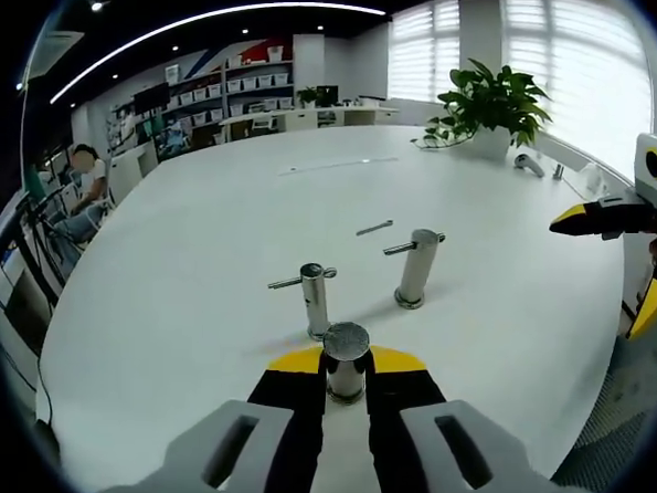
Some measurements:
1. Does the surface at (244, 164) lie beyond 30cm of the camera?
yes
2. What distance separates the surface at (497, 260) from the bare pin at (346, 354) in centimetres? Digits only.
22.9
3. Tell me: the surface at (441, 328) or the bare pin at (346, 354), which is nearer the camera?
bare pin at (346, 354)
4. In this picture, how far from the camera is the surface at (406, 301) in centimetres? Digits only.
17.9
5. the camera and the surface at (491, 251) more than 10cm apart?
yes
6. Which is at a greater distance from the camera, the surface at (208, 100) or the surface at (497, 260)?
surface at (208, 100)
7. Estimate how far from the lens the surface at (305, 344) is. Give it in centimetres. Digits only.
15.9
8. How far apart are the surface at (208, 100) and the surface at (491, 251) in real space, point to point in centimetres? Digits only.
528.0
